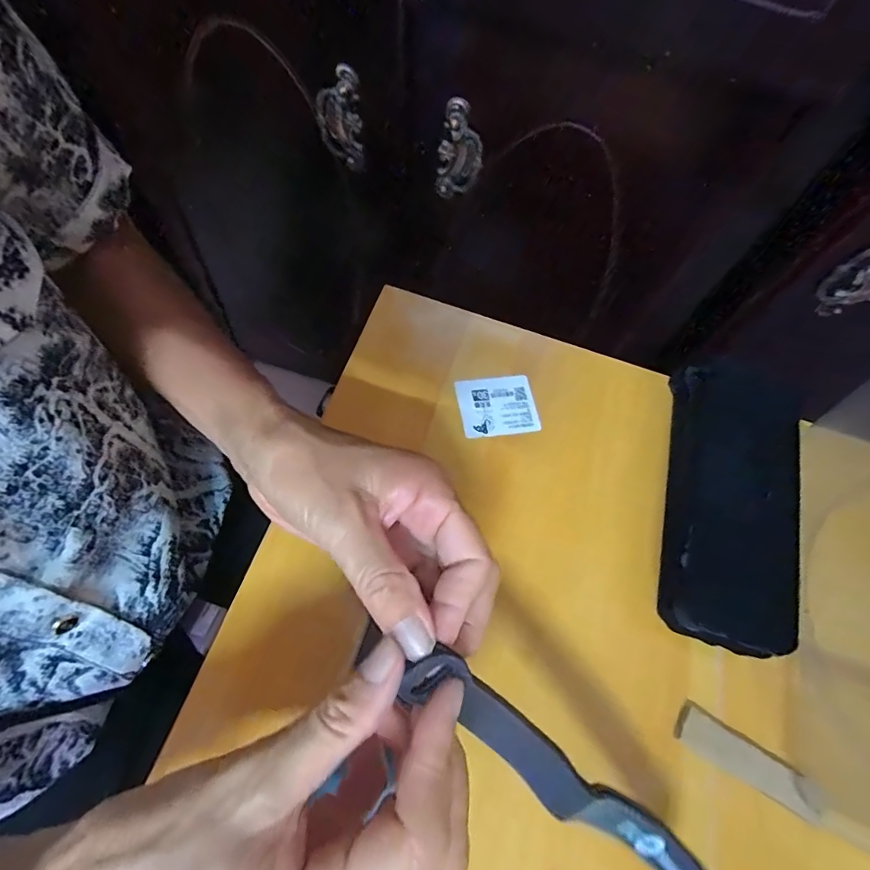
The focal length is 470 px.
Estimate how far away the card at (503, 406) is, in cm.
36.4
